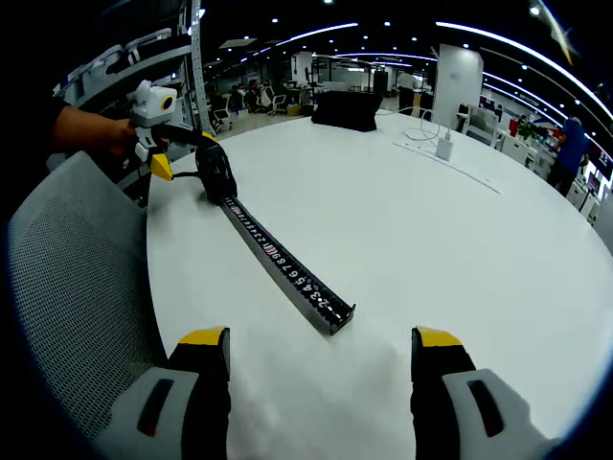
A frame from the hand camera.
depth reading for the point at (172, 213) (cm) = 28.4
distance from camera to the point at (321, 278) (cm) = 18.8
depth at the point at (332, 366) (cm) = 12.8
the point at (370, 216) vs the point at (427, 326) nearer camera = point at (427, 326)
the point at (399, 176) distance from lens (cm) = 33.4
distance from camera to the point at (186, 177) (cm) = 38.5
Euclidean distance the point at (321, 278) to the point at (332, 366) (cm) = 8.3
